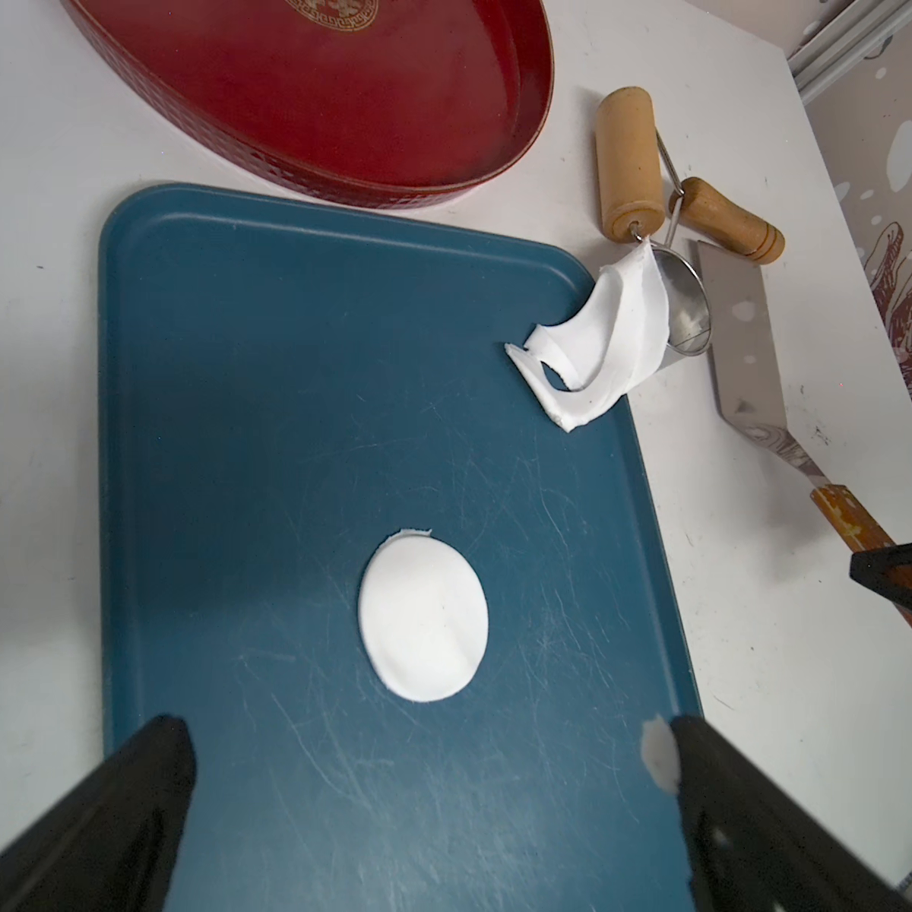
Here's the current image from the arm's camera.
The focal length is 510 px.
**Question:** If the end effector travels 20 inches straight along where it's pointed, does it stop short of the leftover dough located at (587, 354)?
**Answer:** no

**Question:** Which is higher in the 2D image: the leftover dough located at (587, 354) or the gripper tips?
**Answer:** the leftover dough located at (587, 354)

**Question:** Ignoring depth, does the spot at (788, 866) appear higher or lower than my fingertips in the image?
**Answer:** lower

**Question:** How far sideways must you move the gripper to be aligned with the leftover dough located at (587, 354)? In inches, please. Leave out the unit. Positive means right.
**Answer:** 3.6

